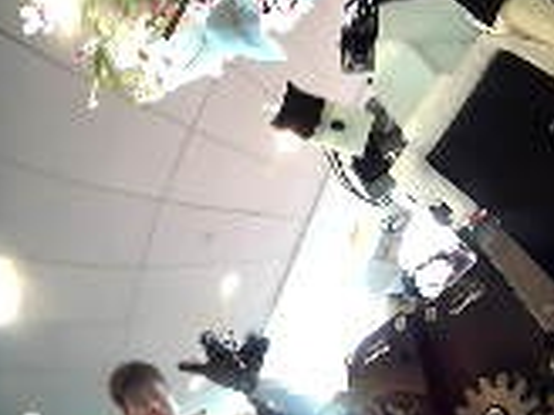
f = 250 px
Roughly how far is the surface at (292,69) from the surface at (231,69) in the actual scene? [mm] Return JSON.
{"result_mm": 715}
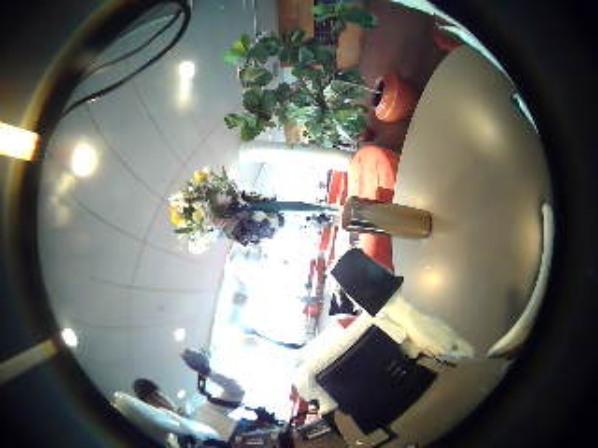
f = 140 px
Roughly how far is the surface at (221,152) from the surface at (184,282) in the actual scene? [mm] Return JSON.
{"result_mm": 2512}
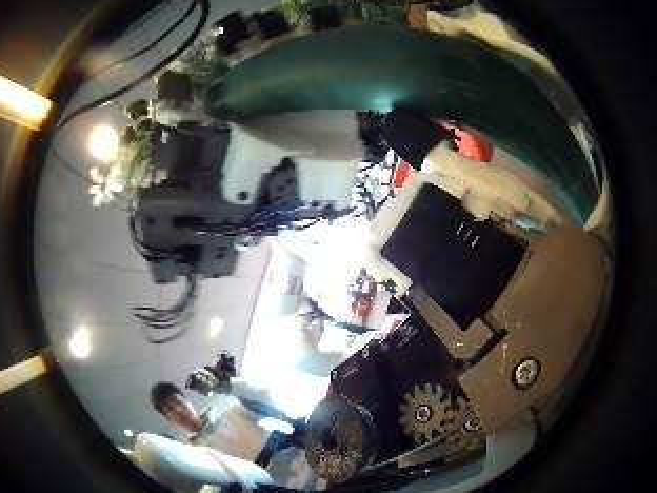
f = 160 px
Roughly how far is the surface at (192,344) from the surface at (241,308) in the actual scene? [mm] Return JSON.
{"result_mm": 1157}
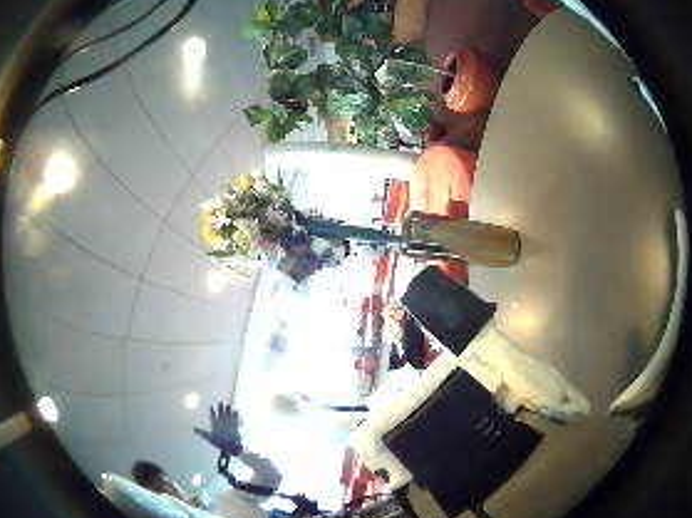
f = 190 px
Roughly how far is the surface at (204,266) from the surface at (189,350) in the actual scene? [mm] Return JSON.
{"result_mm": 1082}
